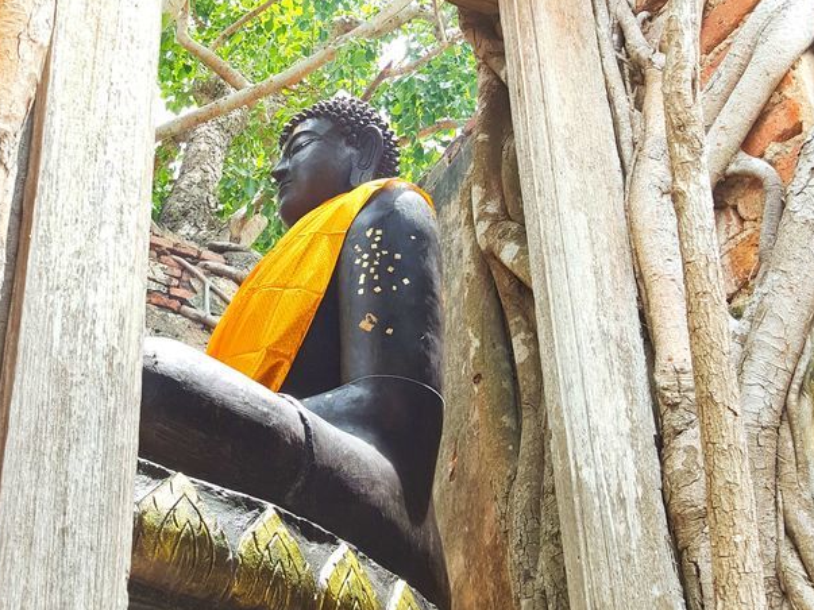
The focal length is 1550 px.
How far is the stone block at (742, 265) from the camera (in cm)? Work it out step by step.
Edge pixels: (741, 231), (746, 292)
Real size ≈ 10.7 cm
Apparent size = √((746 - 741)² + (292 - 231)²) = 61 px
Distance = focal length · real size / apparent size = 1550 · 10.7 / 61 = 271.9 cm
